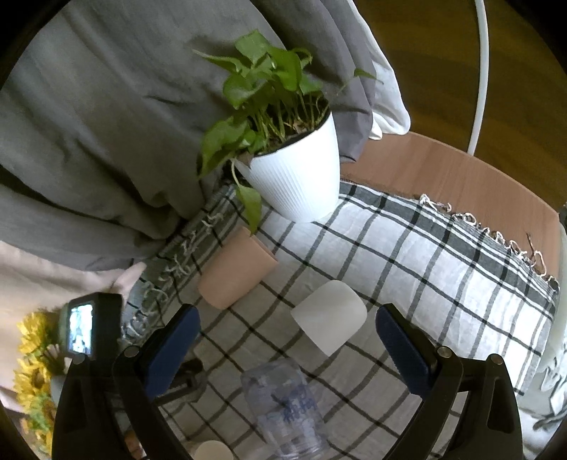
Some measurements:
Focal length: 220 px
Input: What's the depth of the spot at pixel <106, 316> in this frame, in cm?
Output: Approx. 13.1 centimetres
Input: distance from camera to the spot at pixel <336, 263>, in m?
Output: Approx. 0.290 metres
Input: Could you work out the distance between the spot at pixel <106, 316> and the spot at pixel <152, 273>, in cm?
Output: Approx. 24.5 centimetres
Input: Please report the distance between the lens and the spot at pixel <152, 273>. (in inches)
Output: Approx. 14.0 inches
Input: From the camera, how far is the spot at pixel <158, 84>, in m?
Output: Approx. 0.224 metres
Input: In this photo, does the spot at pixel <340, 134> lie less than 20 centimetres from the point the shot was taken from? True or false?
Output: False
